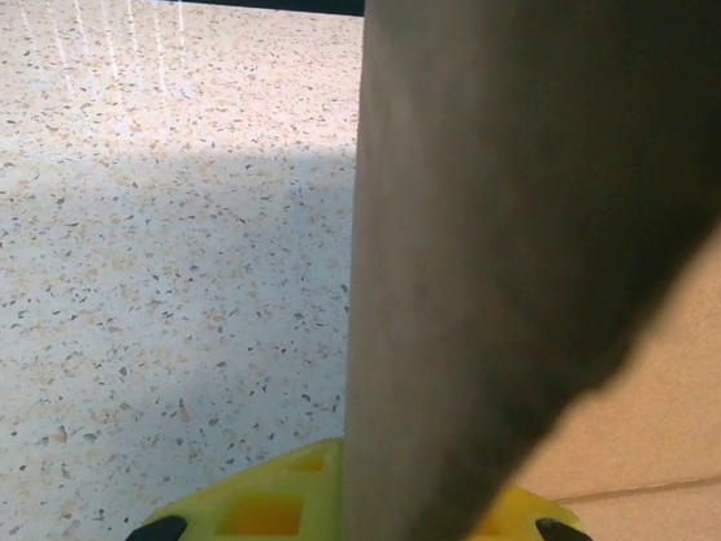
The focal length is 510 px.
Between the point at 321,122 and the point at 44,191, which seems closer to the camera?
the point at 44,191

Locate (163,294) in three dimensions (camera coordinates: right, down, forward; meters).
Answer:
(-0.084, 0.010, 0.212)

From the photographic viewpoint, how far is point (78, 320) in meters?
0.197

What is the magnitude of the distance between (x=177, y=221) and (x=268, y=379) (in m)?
0.092

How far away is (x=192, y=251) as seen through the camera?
230 mm

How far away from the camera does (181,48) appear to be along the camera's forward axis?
0.331 m

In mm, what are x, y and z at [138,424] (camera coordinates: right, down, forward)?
(-79, 55, 178)

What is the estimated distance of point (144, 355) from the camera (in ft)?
0.636

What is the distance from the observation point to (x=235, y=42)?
34.9 cm

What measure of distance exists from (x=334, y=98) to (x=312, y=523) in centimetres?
30.5

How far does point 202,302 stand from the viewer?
21.4 cm

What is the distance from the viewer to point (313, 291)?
0.230 metres

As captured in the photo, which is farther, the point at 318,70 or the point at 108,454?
the point at 318,70

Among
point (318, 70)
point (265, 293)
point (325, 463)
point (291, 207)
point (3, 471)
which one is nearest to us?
point (325, 463)

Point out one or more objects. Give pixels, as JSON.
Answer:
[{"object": "paper box", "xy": [521, 226]}]

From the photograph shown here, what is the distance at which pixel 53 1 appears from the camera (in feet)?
1.096

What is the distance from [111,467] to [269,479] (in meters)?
0.124

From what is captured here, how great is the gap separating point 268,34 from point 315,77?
0.191ft
